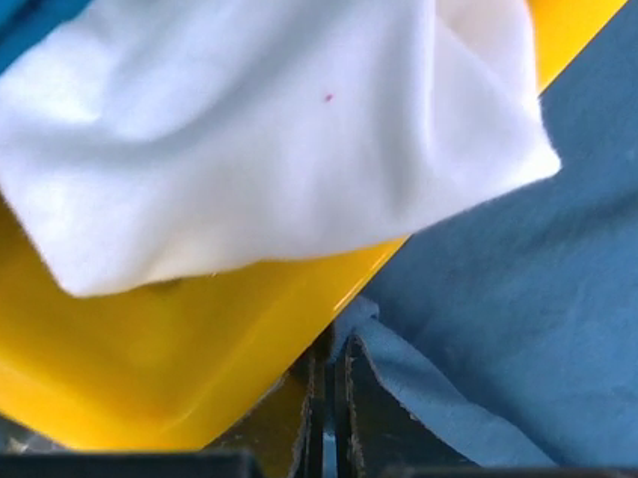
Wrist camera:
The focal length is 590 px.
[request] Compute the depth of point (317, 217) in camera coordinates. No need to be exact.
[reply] It's about 11 cm away.
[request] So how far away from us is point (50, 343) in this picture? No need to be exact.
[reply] Its depth is about 12 cm.
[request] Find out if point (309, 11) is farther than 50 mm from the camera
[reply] yes
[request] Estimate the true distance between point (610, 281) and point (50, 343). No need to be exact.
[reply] 21 cm
